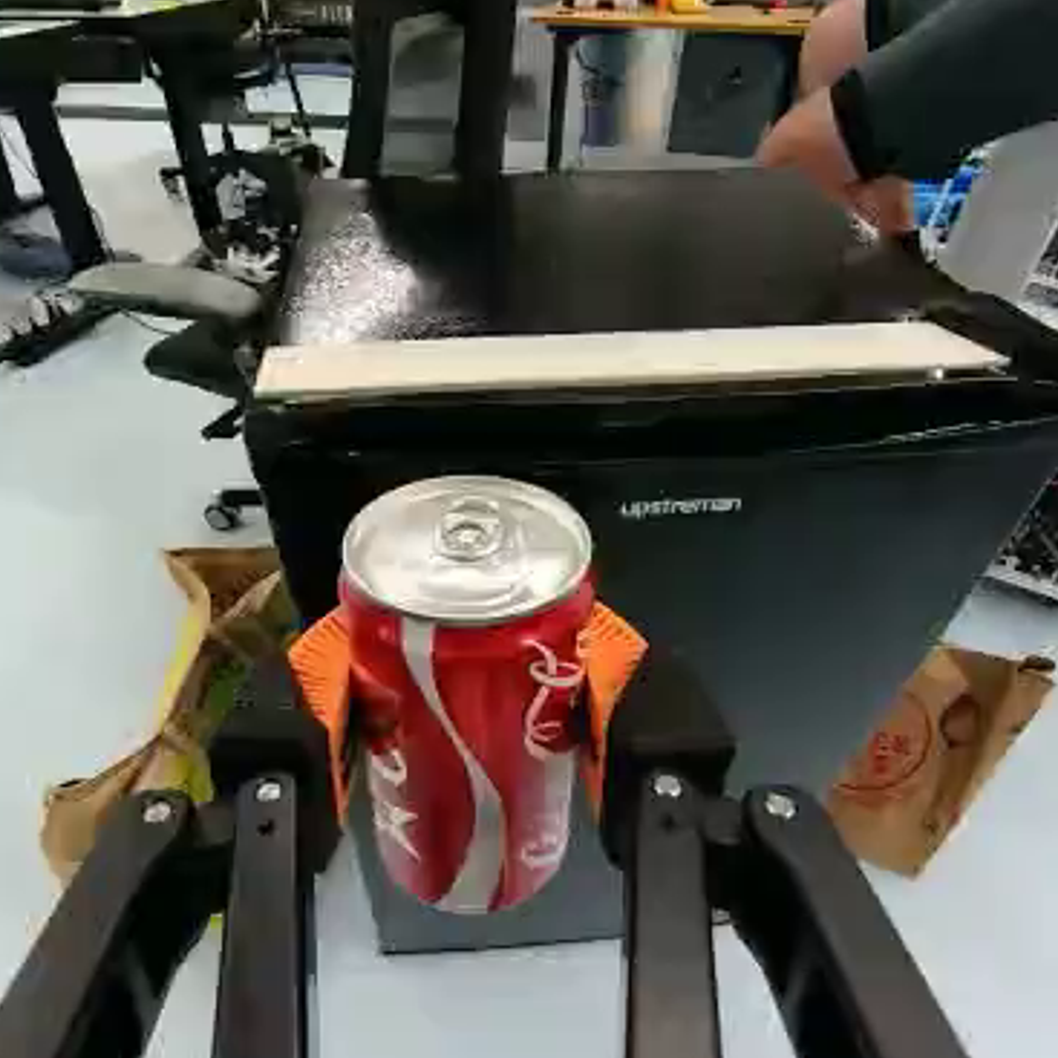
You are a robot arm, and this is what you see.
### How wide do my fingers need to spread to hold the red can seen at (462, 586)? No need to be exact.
5 cm

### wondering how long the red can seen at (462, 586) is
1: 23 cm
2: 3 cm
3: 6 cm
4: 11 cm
4

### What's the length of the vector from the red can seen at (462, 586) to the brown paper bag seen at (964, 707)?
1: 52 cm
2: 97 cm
2

